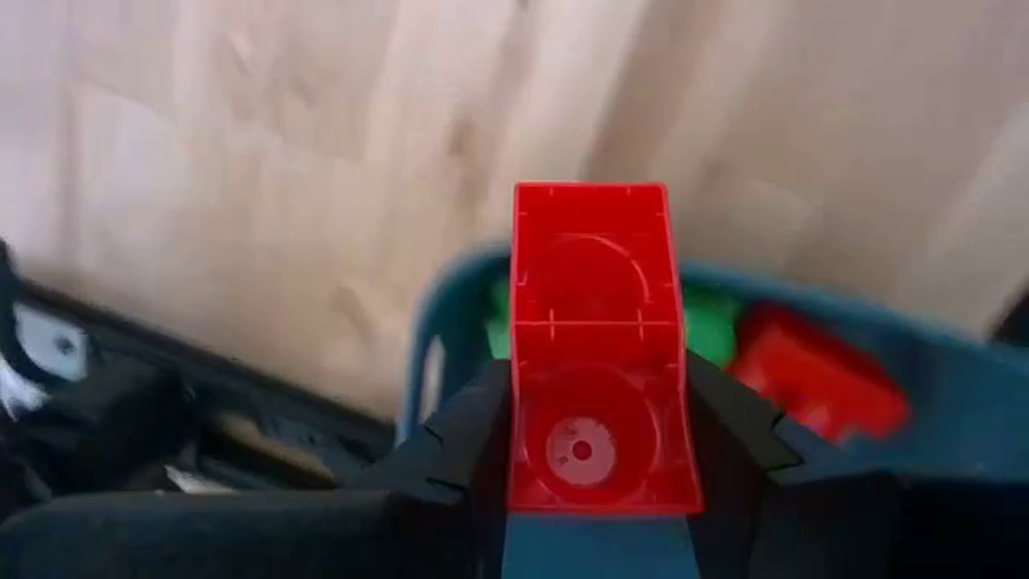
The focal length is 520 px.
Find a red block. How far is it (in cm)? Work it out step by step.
Pixel: (602, 447)
Endpoints: (605, 185), (605, 513)
Apparent size = 513 - 185 = 328 px
Actual size ≈ 6.5 cm
Depth = focal length * actual size / apparent size = 520 * 6.5 / 328 = 10.3 cm
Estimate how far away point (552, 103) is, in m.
0.22
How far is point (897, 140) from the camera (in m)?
0.20
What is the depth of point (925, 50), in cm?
19.2
